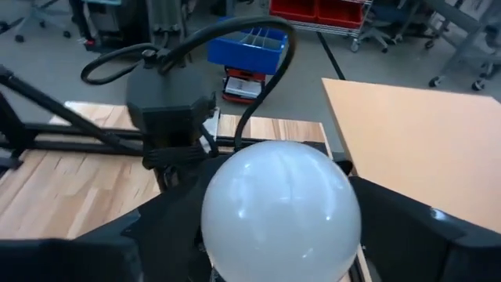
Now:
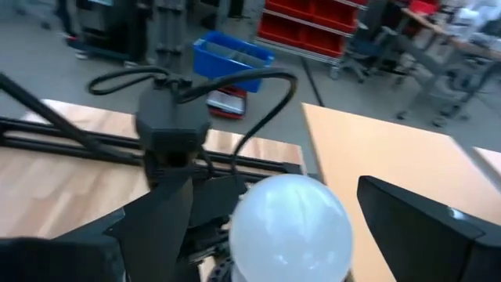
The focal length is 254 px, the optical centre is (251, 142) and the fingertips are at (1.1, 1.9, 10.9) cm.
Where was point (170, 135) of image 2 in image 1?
[162, 115]
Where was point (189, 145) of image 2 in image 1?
[187, 124]
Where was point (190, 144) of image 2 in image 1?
[188, 123]
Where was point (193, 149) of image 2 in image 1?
[193, 128]
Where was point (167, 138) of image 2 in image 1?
[160, 118]
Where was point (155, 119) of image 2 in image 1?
[145, 99]
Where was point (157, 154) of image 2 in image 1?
[155, 138]
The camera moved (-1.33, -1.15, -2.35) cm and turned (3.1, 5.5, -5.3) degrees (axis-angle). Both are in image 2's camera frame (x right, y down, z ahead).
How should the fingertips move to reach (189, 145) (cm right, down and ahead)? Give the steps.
In image 1: (187, 124)
Lens distortion: small
Corrected for the turn = (187, 124) rotated by (-3.1, -5.5, 5.3) degrees = (162, 130)
Disparity in x = 162 - 189 = -27 px
Pixels from centre = 162 - 251 = -89 px
Depth = (focal length · move right - pixels from centre · move ahead) / disparity = (254 · (-1.33) - (-89) · (-2.35)) / (-27) = (-337.82 - 209.15) / (-27) = -546.97 / (-27) = 20.3 cm
Right of the camera = (x - centre x) · depth / focal length = (189 - 251) · 20.3 / 254 = -5.0 cm
Down from the camera = (y - centre y) · depth / focal length = (145 - 142) · 20.3 / 254 = 0.2 cm
Offset = (right, down, depth) - fingertips = (-5.0, 0.2, 20.3) - (1.1, 1.9, 10.9) = (-6.1, -1.7, 9.4) cm
Is that point where the fingertips would close? no
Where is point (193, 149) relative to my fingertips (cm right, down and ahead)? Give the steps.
In image 1: (193, 128)
Lens distortion: small
Corrected for the turn = (193, 128) rotated by (-3.1, -5.5, 5.3) degrees = (168, 135)
Disparity in x = 168 - 193 = -25 px
Pixels from centre = 168 - 251 = -83 px
Depth = (focal length · move right - pixels from centre · move ahead) / disparity = (254 · (-1.33) - (-83) · (-2.35)) / (-25) = (-337.82 - 195.05) / (-25) = -532.87 / (-25) = 21.3 cm
Right of the camera = (x - centre x) · depth / focal length = (193 - 251) · 21.3 / 254 = -4.9 cm
Down from the camera = (y - centre y) · depth / focal length = (149 - 142) · 21.3 / 254 = 0.6 cm
Offset = (right, down, depth) - fingertips = (-4.9, 0.6, 21.3) - (1.1, 1.9, 10.9) = (-6.0, -1.3, 10.4) cm
Is that point where the fingertips would close? no
